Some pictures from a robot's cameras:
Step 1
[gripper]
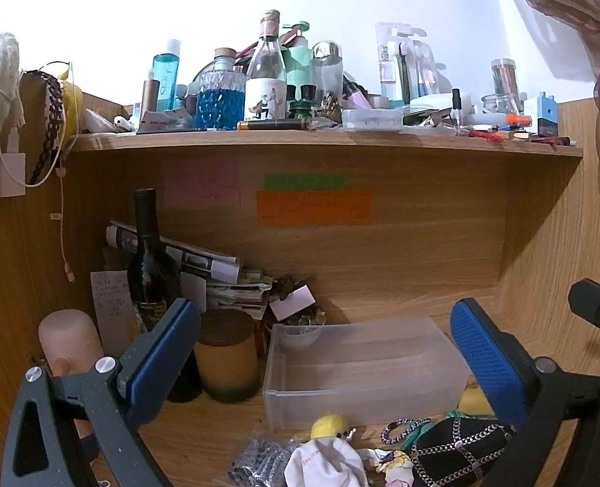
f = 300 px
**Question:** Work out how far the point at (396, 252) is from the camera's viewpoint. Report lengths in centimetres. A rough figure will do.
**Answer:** 56 cm

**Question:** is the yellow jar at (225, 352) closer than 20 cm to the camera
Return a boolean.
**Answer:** false

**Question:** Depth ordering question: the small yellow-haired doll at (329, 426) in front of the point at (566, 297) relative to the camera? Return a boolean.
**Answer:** true

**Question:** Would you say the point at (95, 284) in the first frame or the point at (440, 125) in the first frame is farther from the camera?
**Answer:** the point at (95, 284) in the first frame

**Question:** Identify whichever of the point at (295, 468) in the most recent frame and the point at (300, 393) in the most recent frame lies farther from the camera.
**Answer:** the point at (300, 393) in the most recent frame

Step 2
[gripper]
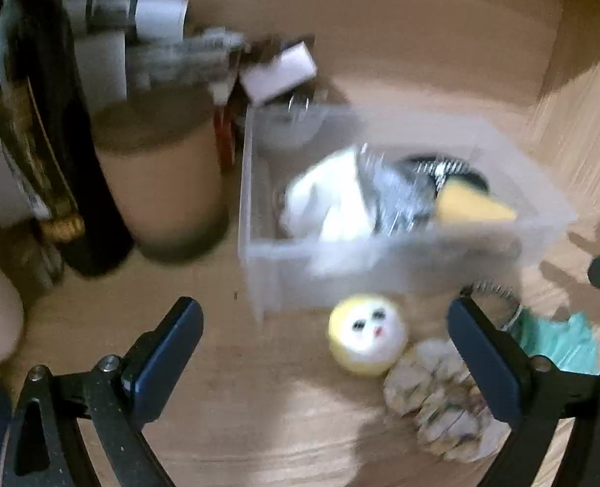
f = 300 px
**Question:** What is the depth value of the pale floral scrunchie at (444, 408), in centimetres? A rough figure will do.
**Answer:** 14 cm

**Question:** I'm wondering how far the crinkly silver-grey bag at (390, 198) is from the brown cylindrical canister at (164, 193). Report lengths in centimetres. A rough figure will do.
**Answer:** 15 cm

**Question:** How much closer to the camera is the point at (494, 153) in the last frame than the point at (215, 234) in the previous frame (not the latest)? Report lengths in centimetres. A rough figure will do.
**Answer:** 28 cm

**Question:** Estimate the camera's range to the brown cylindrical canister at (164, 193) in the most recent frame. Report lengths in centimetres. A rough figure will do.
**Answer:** 17 cm

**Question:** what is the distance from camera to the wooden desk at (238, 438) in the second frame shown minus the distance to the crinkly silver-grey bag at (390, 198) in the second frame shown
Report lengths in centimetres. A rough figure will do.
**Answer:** -5 cm

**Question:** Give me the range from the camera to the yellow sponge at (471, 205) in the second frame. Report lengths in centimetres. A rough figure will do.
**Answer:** 19 cm

